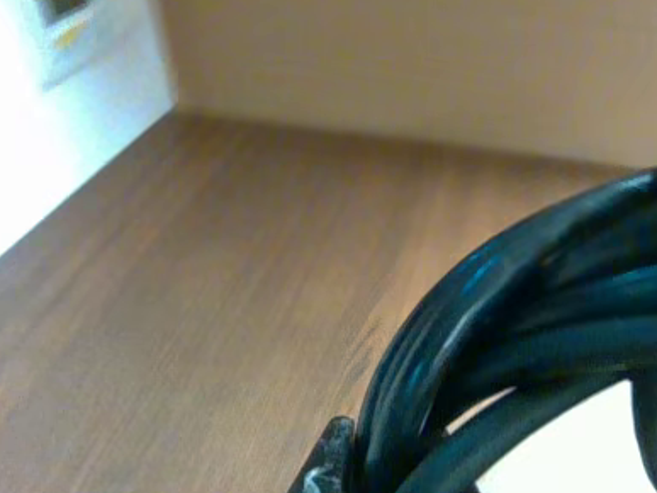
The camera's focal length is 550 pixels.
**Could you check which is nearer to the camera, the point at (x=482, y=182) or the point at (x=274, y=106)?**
The point at (x=482, y=182)

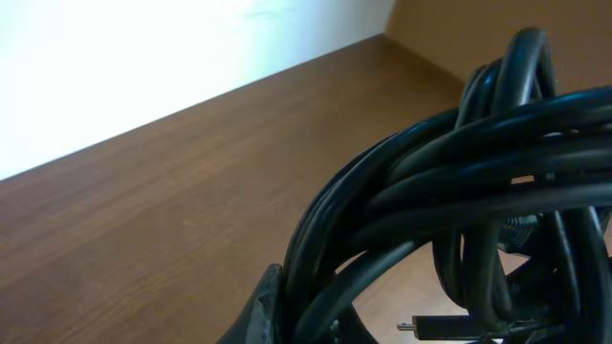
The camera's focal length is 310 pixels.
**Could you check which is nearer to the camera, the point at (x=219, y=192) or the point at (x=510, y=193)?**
The point at (x=510, y=193)

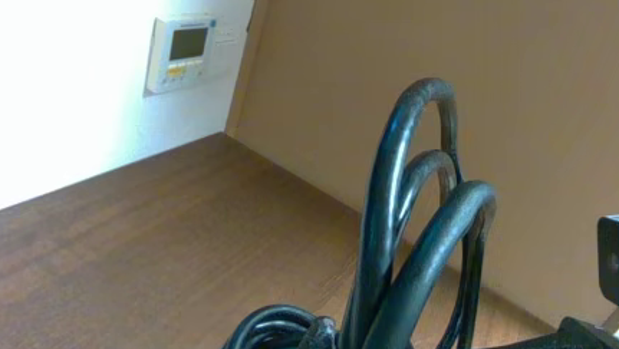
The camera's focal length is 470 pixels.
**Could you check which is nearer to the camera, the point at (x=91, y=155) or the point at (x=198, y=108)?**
The point at (x=91, y=155)

